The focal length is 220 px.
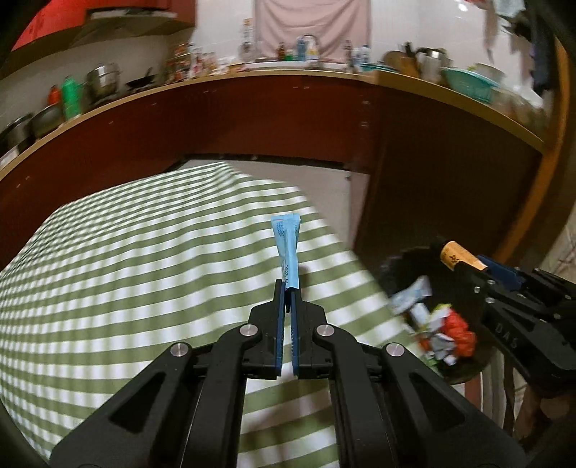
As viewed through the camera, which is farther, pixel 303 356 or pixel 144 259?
pixel 144 259

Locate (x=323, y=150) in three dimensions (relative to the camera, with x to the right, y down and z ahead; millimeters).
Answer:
(263, -631, 1600)

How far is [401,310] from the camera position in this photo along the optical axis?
0.292 meters

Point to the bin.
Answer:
(464,367)

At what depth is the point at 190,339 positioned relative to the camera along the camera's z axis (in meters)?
0.150

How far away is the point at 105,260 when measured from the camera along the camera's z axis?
0.208 m

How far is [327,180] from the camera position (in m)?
1.568

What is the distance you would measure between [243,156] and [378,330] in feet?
6.082

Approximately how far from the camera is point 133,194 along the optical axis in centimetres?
35.5

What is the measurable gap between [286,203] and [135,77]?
2.026 meters

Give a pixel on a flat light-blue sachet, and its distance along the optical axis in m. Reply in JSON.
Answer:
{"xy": [287, 248], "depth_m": 0.135}

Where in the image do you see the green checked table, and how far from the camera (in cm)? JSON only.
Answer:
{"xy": [126, 288], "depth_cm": 18.2}

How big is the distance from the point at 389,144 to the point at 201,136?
168.9 cm

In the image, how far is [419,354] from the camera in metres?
0.137

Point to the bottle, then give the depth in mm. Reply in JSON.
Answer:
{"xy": [459, 256], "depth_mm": 150}

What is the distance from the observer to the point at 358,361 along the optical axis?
0.201ft

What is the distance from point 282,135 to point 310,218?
1.501 m

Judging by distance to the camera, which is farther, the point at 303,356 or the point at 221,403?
the point at 303,356

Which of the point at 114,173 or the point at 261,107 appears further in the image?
the point at 261,107

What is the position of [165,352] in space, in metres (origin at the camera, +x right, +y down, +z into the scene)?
(-0.043, 0.042, 0.061)

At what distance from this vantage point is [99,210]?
1.040ft
